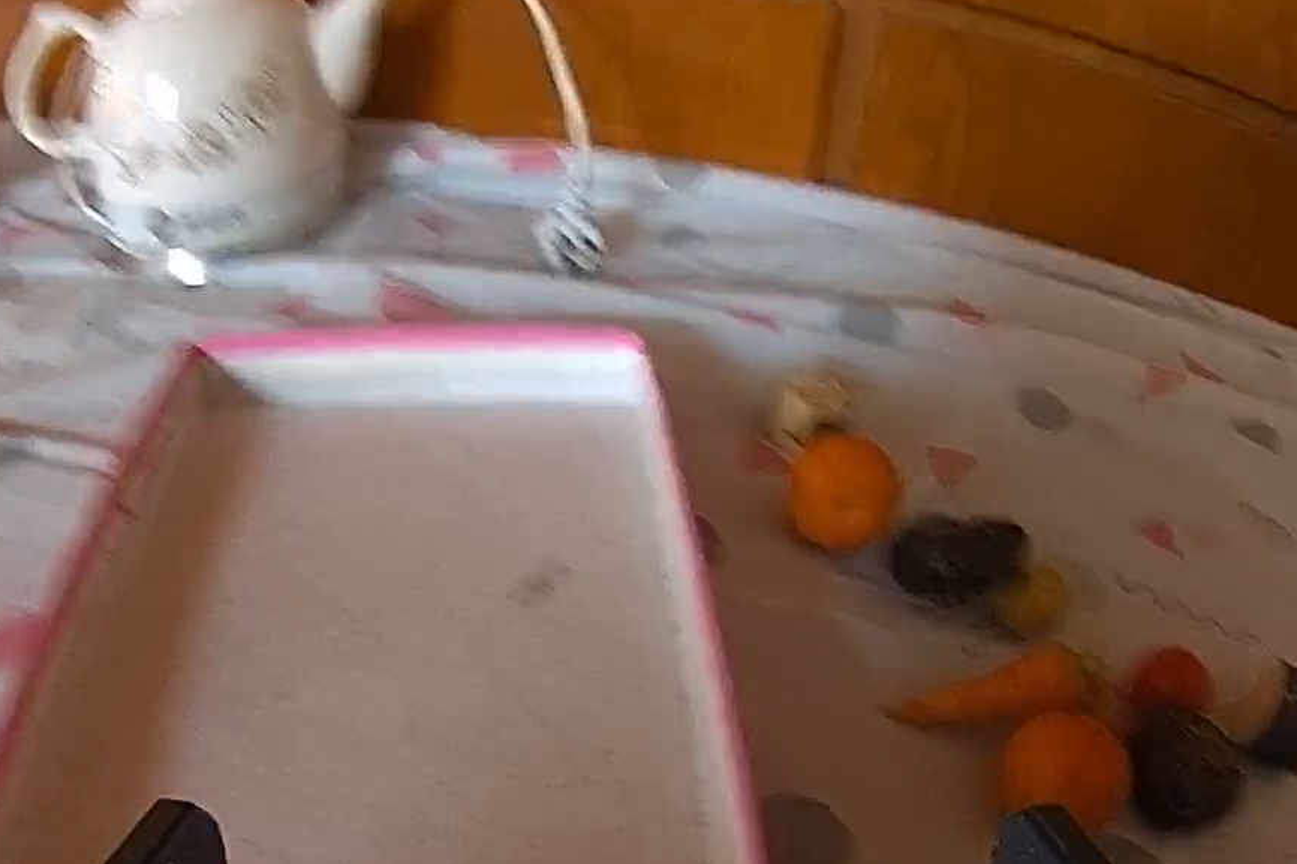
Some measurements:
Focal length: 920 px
Placing cropped thumbnails of the white electric kettle @ (x=210, y=132) and the orange @ (x=842, y=484) side by side in their original left-to-right order, which would be at the right end, the white electric kettle @ (x=210, y=132) or the orange @ (x=842, y=484)? Format: JSON
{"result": "the orange"}
A person stands across from the camera looking straight at it. To that person, is the orange @ (x=842, y=484) on the left or right side of the white electric kettle @ (x=210, y=132)? Format: JSON
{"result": "left"}
Would you be wrong to say the shallow pink-rimmed tray @ (x=385, y=592) is in neither the centre nor the left of the picture? Format: JSON
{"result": "yes"}
Sweeping your gaze up the frame from its lower edge, which would you notice first, the white electric kettle @ (x=210, y=132) or the orange @ (x=842, y=484)? Format: JSON
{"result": "the orange"}
